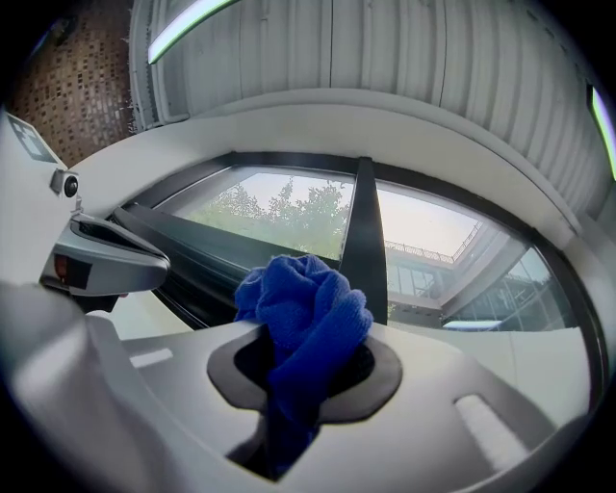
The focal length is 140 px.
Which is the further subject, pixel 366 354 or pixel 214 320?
pixel 214 320

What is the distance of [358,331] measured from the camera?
0.205 feet

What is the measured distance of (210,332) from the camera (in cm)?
5.7

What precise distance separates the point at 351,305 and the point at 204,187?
100.0 centimetres

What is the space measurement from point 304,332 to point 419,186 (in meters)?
0.948

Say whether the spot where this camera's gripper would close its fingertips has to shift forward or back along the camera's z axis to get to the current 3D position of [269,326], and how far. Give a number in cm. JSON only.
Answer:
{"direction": "back", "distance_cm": 3.3}

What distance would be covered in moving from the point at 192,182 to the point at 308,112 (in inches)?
30.93

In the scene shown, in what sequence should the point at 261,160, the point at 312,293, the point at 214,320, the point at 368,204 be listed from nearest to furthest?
the point at 312,293 < the point at 214,320 < the point at 368,204 < the point at 261,160

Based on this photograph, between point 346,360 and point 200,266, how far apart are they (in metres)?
0.174

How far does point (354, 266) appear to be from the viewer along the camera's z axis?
170mm

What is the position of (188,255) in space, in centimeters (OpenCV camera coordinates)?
(-15.6, 1.6, 15.9)

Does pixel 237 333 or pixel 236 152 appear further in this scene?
pixel 236 152

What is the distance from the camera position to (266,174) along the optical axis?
0.802 meters

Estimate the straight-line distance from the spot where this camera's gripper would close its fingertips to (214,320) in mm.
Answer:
102

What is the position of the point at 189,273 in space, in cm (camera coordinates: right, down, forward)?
(-14.3, 3.7, 14.6)

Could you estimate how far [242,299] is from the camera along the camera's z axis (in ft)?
0.310

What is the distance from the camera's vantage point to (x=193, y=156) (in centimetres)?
68.0

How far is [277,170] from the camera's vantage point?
0.834 metres

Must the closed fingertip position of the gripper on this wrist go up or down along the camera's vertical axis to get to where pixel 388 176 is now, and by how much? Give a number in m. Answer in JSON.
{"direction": "up", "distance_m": 0.428}

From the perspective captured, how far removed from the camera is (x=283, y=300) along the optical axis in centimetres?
7.9

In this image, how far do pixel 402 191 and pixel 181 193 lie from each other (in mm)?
1233

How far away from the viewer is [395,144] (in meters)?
0.626

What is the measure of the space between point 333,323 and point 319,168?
0.885 metres

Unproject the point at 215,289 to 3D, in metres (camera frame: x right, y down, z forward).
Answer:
(-0.098, 0.049, 0.136)

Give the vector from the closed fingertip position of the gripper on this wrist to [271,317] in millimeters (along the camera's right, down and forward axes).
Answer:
(-13, -12, -32)

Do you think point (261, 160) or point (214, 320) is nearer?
point (214, 320)

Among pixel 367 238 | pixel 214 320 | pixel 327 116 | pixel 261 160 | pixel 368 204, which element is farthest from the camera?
pixel 261 160
